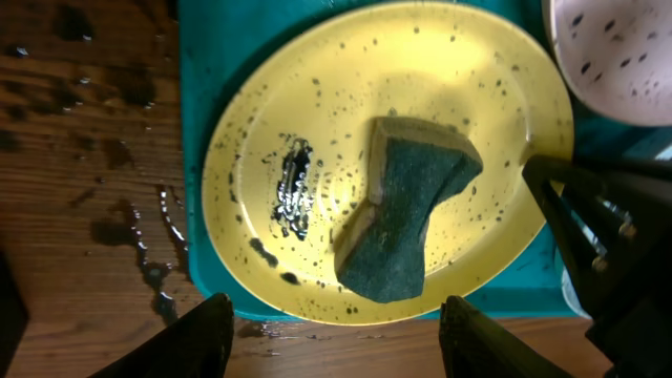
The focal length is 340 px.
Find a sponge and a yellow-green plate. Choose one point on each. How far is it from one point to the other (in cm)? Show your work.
Sponge: pixel (425, 163), depth ≈ 14.8 cm
Yellow-green plate: pixel (435, 62), depth ≈ 15.1 cm
Gap in the image plane ≈ 4.5 cm
Depth gap = 15.1 - 14.8 = 0.3 cm
Straight-line distance = sqrt(gap in the image plane^2 + depth gap^2) = sqrt(4.5^2 + 0.3^2) = 4.5 cm
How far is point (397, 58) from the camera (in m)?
0.148
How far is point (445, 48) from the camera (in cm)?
14.7
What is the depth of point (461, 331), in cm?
8.1
